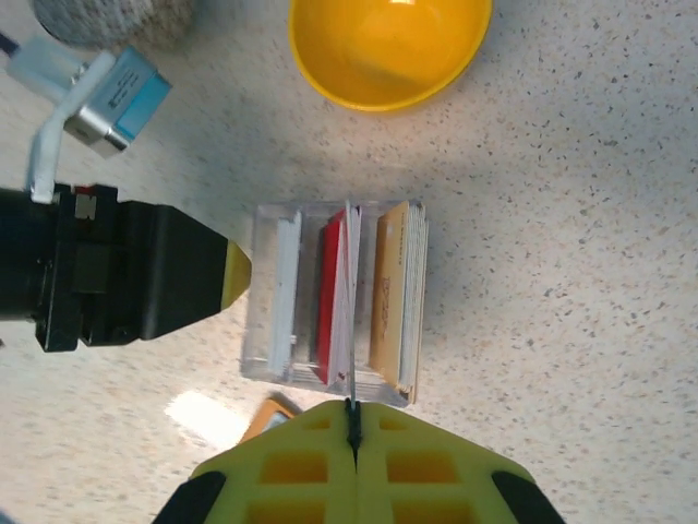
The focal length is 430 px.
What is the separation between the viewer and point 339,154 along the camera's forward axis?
0.290 metres

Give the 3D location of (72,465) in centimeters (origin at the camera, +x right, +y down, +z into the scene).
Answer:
(-21.2, 15.2, 32.2)

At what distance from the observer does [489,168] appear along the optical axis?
0.880ft

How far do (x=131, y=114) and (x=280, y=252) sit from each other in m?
0.096

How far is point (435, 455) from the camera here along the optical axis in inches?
2.75

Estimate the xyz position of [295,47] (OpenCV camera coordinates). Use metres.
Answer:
(-0.031, -0.122, 0.237)

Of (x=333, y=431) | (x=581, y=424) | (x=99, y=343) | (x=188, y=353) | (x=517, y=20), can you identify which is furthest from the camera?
(x=188, y=353)

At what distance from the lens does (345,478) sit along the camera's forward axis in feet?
0.201

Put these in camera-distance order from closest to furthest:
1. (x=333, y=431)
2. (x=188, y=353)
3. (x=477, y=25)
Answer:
1. (x=333, y=431)
2. (x=477, y=25)
3. (x=188, y=353)

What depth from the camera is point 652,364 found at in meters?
0.241

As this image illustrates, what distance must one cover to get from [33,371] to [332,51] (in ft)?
1.085

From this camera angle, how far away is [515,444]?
0.255 meters

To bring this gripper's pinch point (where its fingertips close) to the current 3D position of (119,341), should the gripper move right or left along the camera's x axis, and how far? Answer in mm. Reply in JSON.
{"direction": "left", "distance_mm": 100}

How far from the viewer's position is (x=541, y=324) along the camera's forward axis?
10.07 inches

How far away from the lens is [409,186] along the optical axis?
0.914ft

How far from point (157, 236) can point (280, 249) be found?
0.069 metres

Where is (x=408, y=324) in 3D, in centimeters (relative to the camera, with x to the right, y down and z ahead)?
(2.6, 2.6, 19.4)

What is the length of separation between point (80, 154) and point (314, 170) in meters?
0.198

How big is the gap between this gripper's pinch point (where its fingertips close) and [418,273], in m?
0.112

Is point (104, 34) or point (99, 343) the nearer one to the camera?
point (99, 343)

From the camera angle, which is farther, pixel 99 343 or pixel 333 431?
pixel 99 343

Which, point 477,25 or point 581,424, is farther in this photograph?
point 581,424

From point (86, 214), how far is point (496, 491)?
0.585 ft

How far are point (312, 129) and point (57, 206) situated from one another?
17.1cm

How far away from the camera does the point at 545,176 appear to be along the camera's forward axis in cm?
26.0

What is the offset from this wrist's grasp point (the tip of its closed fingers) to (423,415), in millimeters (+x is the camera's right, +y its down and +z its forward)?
(45, 59, 175)

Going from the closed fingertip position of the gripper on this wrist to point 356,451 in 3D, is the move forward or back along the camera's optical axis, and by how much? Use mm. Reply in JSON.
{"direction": "back", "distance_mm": 24}
